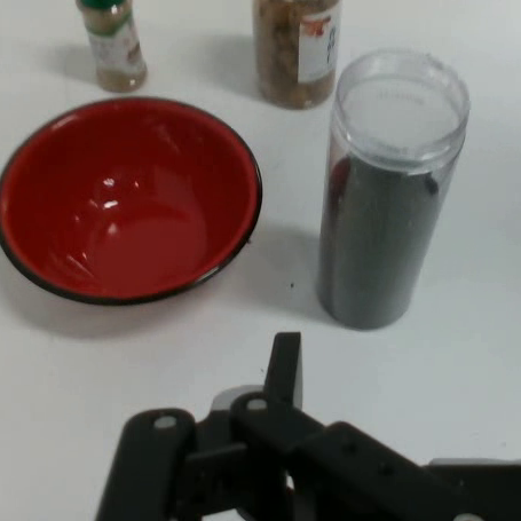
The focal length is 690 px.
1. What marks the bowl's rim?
The bowl's rim has a thin black edge.
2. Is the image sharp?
No, the image looks somewhat soft and grainy.
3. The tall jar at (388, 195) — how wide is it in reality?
5.9 cm
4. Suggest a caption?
A red bowl and several clear containers sit on a white surface in front of a black gripper.
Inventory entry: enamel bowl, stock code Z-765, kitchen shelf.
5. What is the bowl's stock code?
The bowl's stock code is Z-765.
